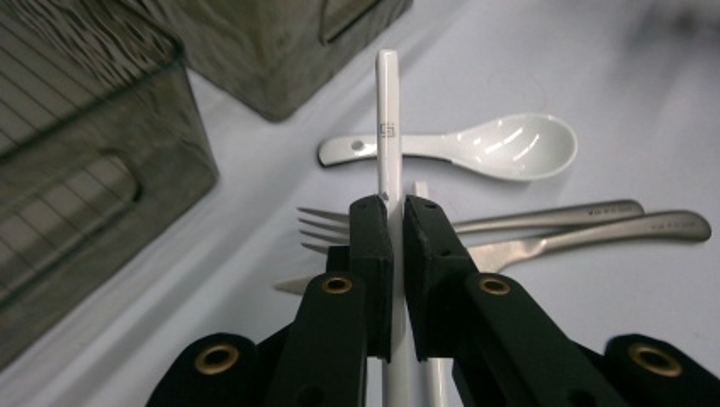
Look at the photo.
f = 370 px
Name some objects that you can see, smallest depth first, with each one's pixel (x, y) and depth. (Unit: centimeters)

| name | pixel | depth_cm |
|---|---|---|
| transparent gray plastic basket | [104, 143] | 11.3 |
| transparent gray plastic basket | [272, 55] | 16.2 |
| silver metal fork | [333, 226] | 17.9 |
| silver metal knife | [680, 224] | 19.3 |
| white ceramic spoon | [518, 146] | 20.1 |

